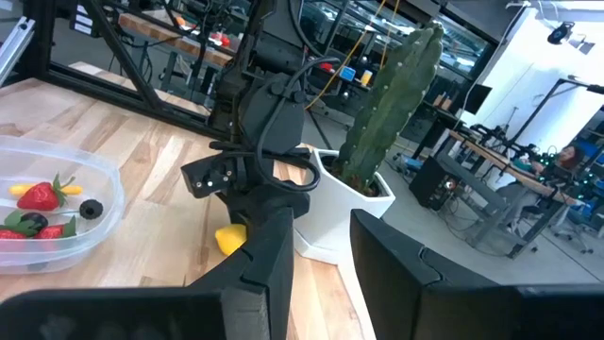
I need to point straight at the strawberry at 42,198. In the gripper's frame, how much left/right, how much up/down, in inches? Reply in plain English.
Go 11.1in left and 3.4in down.

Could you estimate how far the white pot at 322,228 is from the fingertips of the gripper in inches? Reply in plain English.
The gap is 14.1in.

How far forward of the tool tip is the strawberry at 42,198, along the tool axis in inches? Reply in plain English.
7.6in more.

